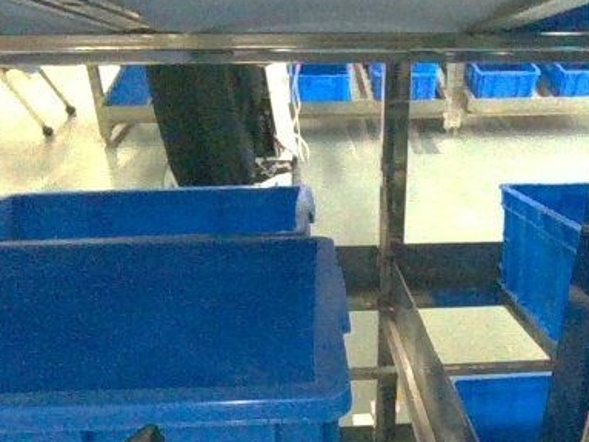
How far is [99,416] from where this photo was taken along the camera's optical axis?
1.024 ft

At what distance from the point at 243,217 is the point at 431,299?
0.327m

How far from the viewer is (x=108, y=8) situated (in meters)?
0.335

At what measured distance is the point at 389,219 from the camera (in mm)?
981

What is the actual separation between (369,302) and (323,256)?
43.5 centimetres

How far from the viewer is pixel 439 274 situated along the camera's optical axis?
1019 millimetres

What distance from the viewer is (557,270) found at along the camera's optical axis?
76.5cm

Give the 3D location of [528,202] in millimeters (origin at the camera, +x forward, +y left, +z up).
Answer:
(870, -335, 27)

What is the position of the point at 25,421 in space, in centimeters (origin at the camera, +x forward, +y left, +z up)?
(31.3, 13.1, -9.8)

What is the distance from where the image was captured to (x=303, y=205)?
2.859 feet

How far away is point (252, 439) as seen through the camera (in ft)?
1.102

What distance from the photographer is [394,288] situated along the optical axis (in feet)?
3.140

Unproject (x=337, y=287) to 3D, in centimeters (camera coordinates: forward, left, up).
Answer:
(49.7, -3.5, -5.3)

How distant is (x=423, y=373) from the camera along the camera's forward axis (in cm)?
69.9
